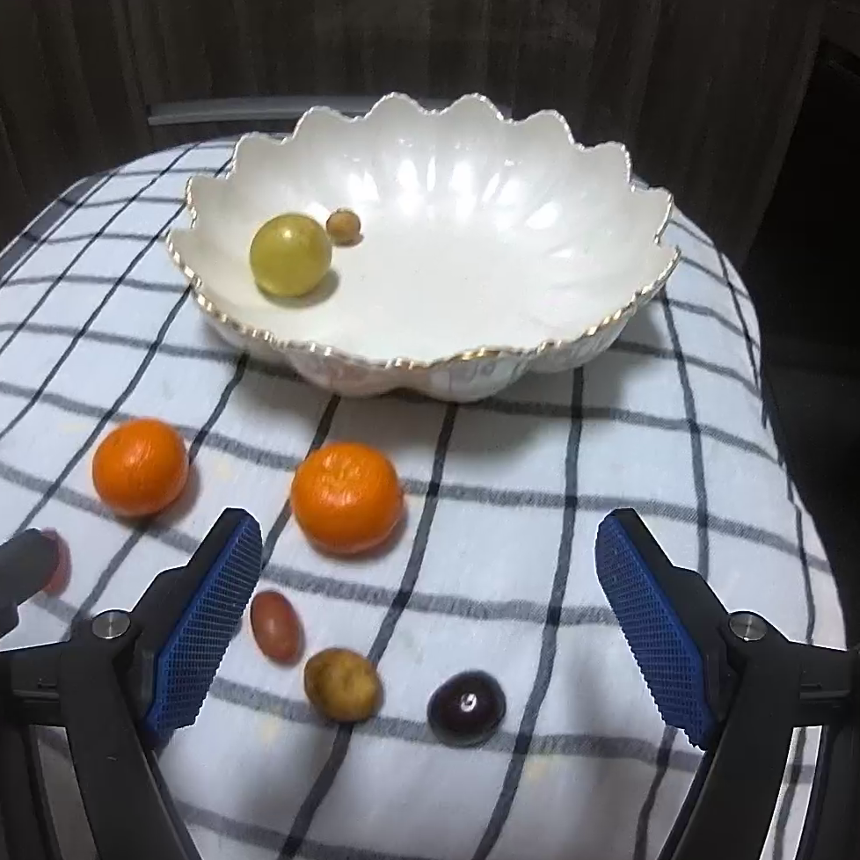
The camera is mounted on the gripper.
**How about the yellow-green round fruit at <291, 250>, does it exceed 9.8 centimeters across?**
no

